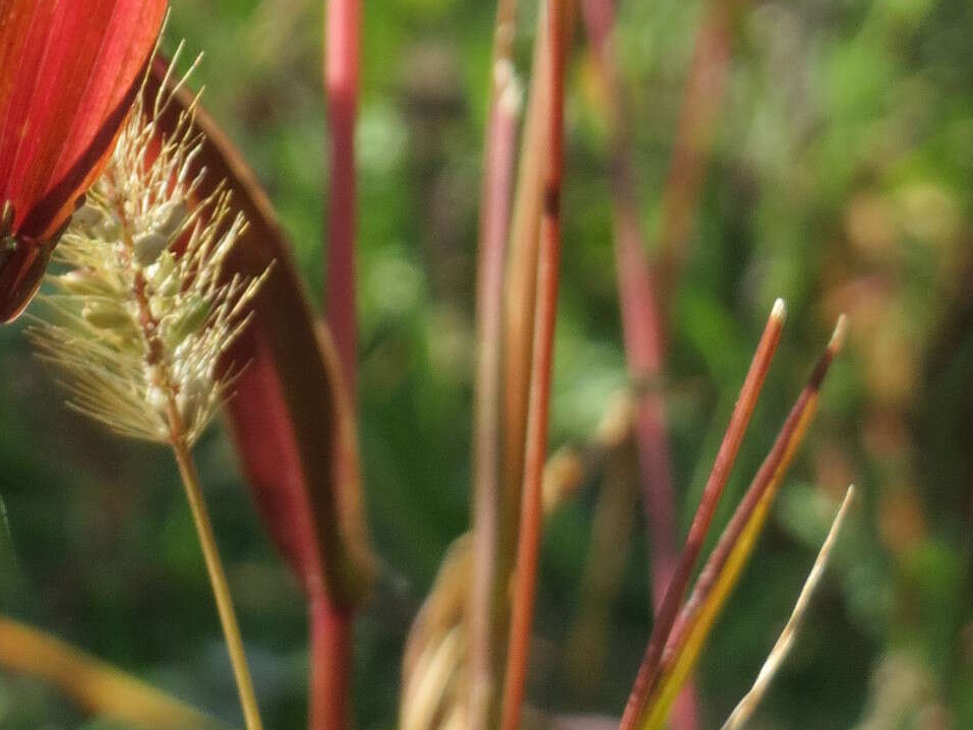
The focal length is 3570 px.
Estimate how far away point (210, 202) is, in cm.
22.8
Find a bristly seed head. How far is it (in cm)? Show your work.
Location: (147, 287)
Endpoints: (137, 436), (156, 96)
Apparent span = sqrt((156 - 137)^2 + (436 - 96)^2) = 341 px
Physical span ≈ 2.1 cm
Distance from the camera = focal length * physical span / apparent span = 3570 * 2.1 / 341 = 22.0 cm
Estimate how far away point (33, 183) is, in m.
0.202
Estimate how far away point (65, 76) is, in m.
0.201
